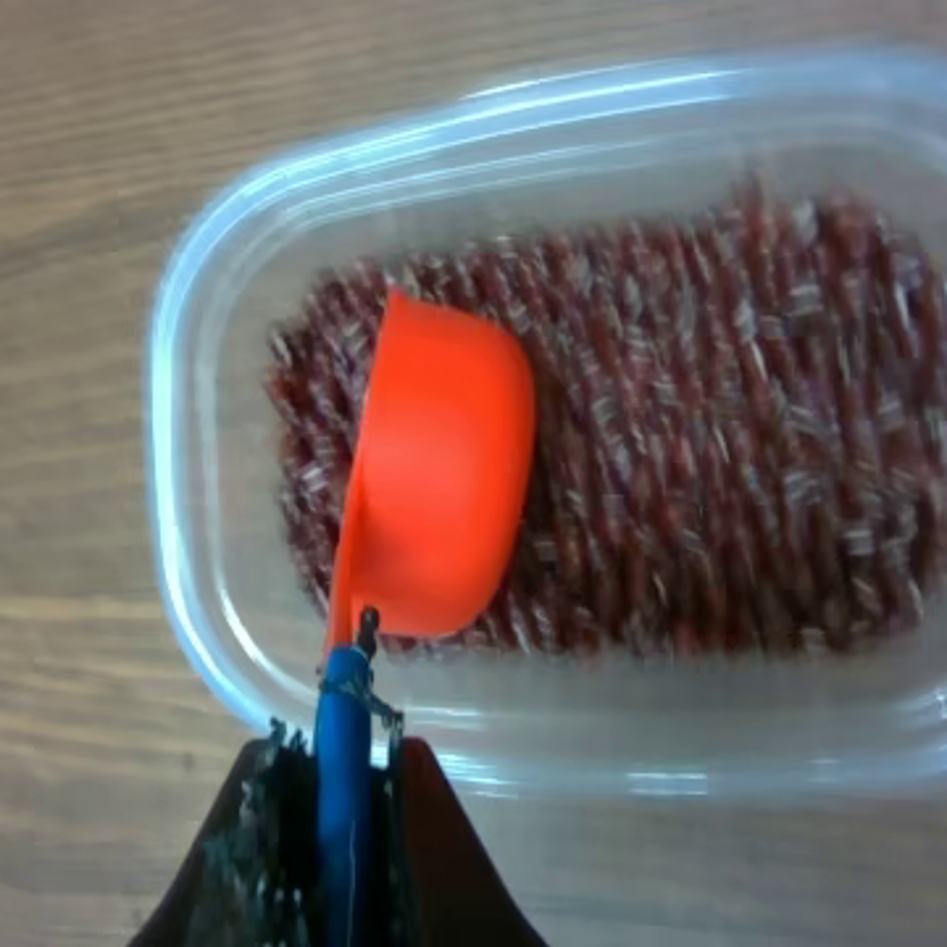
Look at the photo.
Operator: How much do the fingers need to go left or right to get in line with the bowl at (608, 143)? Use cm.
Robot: Maybe 6 cm to the right.
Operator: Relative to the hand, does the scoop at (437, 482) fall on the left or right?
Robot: It's right for the scoop at (437, 482).
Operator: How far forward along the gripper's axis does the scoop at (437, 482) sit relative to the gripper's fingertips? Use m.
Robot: The scoop at (437, 482) is 0.06 m ahead.
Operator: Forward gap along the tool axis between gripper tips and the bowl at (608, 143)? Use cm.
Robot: 15 cm in the pointing direction.
